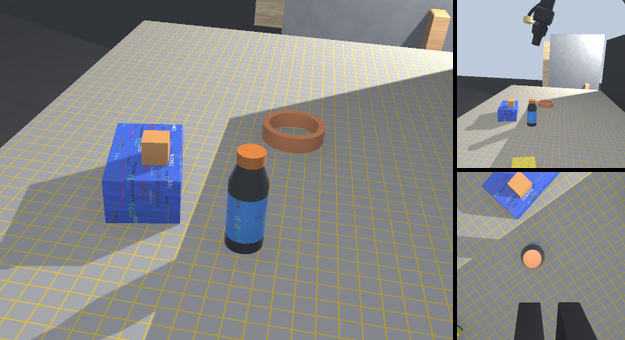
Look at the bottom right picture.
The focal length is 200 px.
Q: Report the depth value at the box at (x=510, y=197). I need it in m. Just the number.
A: 0.370
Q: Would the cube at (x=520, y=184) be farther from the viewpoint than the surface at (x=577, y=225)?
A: No.
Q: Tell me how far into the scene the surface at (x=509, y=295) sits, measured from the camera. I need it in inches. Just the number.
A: 17.8
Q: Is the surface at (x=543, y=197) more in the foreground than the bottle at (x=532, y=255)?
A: No.
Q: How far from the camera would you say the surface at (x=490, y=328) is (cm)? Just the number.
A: 46.1
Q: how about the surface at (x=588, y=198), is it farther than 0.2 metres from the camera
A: Yes.
